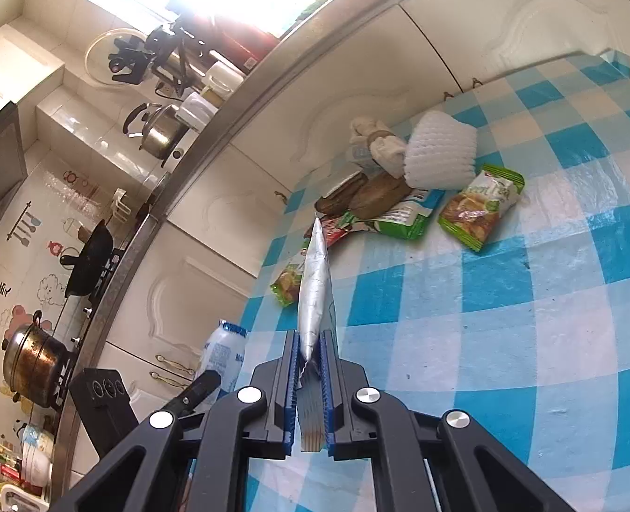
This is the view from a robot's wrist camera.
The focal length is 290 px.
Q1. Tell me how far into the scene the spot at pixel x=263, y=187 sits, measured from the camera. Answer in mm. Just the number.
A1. 618

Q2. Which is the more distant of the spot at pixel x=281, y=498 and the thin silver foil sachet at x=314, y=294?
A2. spot at pixel x=281, y=498

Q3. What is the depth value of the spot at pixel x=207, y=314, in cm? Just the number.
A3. 84.1

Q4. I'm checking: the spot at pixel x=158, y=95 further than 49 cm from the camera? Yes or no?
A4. Yes.

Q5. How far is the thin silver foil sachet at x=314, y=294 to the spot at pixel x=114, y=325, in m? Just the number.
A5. 0.754

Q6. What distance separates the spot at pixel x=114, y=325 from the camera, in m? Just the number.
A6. 0.625

